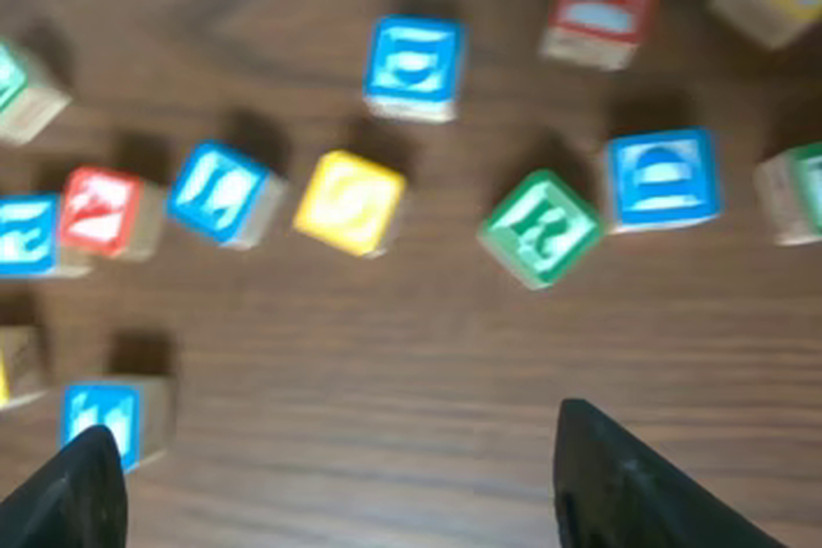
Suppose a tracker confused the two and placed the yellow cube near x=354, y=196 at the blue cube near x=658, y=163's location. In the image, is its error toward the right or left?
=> right
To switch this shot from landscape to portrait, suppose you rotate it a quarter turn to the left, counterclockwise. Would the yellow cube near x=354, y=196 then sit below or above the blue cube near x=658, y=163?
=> below
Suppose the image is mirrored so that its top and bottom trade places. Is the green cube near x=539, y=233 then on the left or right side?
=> right
